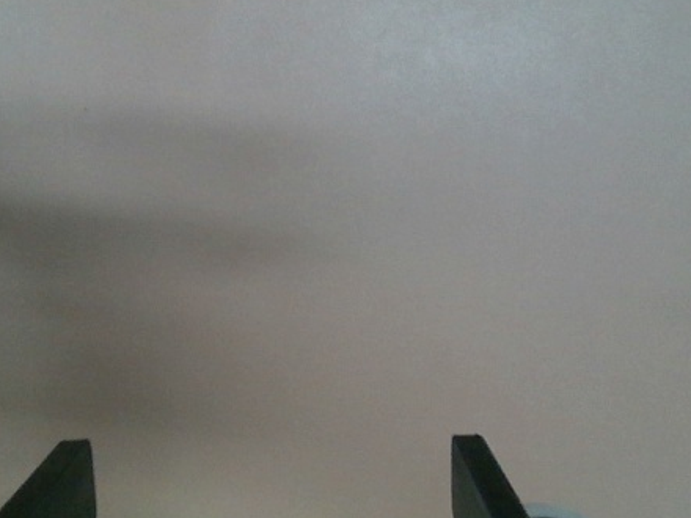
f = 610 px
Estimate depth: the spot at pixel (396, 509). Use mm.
Close to 683 millimeters.
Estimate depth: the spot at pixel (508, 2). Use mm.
Close to 531 millimeters.
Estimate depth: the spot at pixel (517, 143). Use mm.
Close to 568 millimeters.
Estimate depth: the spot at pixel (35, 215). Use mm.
Close to 581 millimeters.
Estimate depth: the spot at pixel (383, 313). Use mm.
Close to 616 millimeters.
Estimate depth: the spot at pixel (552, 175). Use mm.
Close to 578 millimeters.
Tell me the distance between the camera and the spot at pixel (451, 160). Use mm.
I'd estimate 572 millimeters.
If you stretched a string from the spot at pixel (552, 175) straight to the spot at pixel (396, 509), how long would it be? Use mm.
Just about 394 millimeters.
